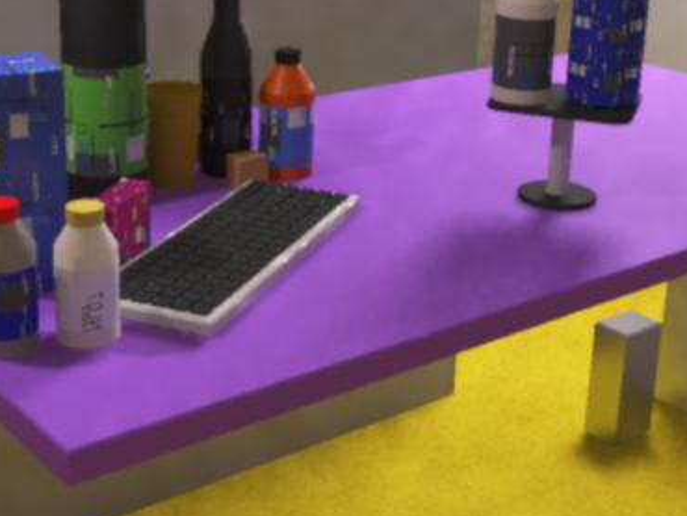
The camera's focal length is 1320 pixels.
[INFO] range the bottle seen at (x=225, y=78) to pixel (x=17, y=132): 0.38 meters
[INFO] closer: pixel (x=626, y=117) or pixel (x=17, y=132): pixel (x=17, y=132)
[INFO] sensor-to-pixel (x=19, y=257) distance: 1.03 meters
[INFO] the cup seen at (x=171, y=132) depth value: 1.42 meters
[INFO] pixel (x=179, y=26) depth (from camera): 1.98 meters
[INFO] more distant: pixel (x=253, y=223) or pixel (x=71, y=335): pixel (x=253, y=223)
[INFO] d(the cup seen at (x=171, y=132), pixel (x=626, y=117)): 0.48 meters
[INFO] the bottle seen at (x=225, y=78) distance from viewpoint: 1.45 meters
